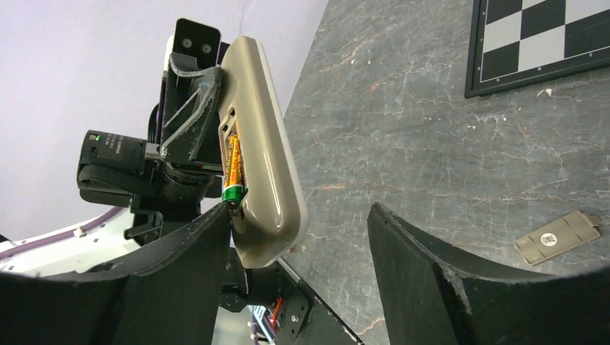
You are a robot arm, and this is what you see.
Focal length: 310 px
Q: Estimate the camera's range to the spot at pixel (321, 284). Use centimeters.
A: around 46.8 cm
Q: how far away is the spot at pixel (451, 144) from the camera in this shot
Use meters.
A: around 0.361 m
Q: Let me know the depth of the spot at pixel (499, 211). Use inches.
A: around 11.8 in
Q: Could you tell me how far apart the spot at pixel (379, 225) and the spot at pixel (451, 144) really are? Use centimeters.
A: around 28.0 cm
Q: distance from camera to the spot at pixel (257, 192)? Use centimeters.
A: around 13.7 cm
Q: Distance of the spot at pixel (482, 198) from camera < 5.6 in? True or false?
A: false
